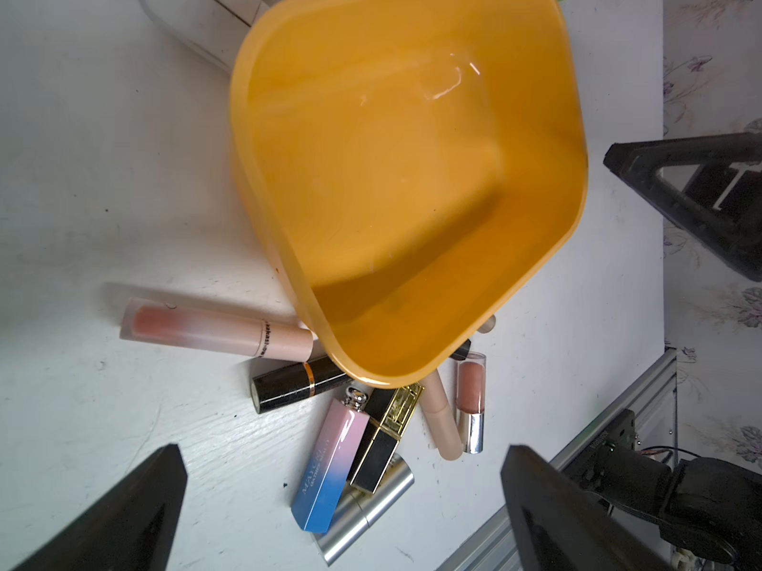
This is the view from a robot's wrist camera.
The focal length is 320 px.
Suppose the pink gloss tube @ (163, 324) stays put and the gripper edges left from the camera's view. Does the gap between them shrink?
yes

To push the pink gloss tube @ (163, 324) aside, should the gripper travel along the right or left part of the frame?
left

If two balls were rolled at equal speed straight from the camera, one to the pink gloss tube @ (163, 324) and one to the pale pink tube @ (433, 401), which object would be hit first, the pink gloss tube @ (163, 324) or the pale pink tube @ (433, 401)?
the pink gloss tube

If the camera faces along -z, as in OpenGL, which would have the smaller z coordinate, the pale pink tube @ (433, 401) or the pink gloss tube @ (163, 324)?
the pale pink tube

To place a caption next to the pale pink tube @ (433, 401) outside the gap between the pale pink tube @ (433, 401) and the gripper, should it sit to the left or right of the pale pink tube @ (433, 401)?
right

